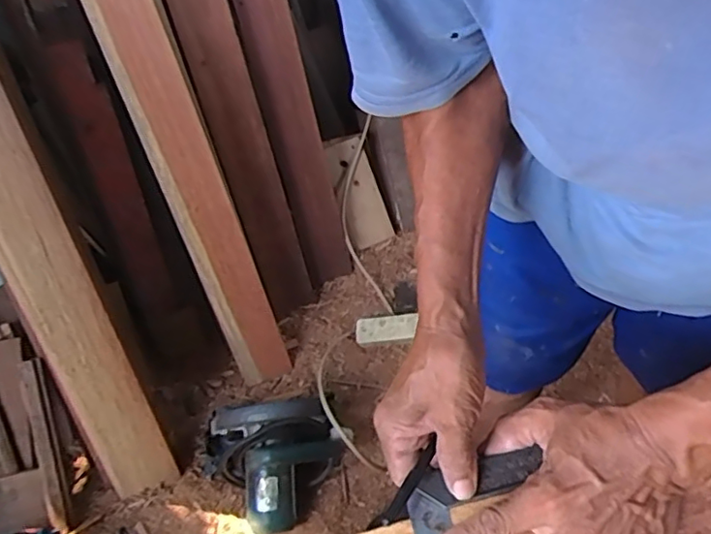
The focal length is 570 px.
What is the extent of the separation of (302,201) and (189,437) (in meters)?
0.549

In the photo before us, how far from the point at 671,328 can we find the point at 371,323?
67.5 cm

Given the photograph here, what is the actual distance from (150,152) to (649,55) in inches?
36.81

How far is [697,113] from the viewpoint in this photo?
0.268m

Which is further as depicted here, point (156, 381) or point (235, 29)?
point (156, 381)

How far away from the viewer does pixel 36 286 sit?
3.126 ft

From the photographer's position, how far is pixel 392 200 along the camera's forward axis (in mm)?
1488

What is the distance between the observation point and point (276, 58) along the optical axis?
1176mm

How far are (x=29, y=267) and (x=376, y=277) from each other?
2.441 ft

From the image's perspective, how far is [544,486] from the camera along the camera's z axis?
0.376 m

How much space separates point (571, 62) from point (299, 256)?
3.723 feet

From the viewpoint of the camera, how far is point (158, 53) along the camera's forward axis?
98.8 cm

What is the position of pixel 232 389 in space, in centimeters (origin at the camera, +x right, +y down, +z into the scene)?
(-25.7, 25.6, 129.1)

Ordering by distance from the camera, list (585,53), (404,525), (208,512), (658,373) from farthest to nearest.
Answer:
1. (208,512)
2. (658,373)
3. (404,525)
4. (585,53)

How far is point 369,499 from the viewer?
1.114m

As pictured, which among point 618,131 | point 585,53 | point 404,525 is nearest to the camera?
point 585,53

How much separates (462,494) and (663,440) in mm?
140

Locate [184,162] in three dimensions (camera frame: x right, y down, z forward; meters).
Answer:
(-0.311, -0.196, 1.070)

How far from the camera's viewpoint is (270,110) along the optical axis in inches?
47.41

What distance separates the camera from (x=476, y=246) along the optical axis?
441 mm

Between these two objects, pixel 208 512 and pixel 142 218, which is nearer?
pixel 208 512

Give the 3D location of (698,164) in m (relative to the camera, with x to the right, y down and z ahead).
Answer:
(0.200, -0.060, 0.312)

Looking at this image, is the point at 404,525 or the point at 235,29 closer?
the point at 404,525
